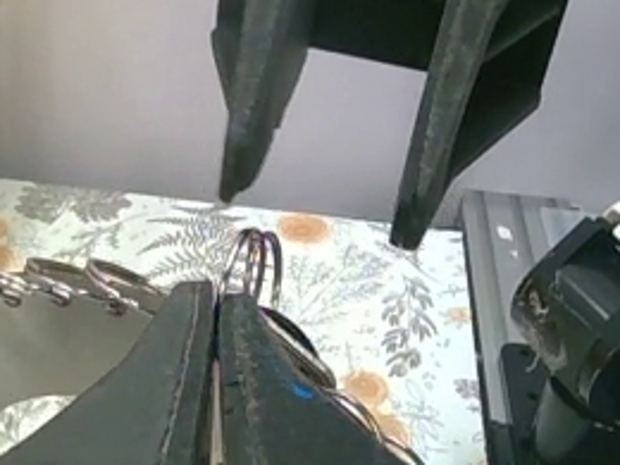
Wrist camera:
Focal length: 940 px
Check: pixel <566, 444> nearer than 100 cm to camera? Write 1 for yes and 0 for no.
1
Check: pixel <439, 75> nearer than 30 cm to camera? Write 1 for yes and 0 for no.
1
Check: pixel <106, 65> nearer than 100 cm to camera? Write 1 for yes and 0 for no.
1
